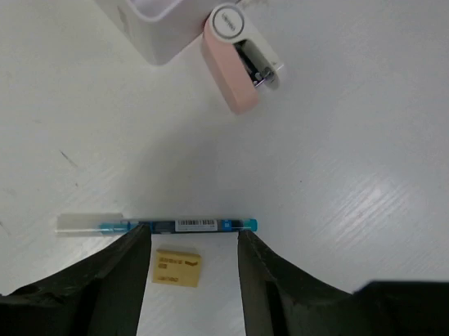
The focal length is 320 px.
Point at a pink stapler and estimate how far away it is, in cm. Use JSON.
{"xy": [242, 62], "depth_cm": 21.5}
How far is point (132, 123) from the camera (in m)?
0.230
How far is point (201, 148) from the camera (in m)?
0.236
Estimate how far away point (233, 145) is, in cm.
23.8
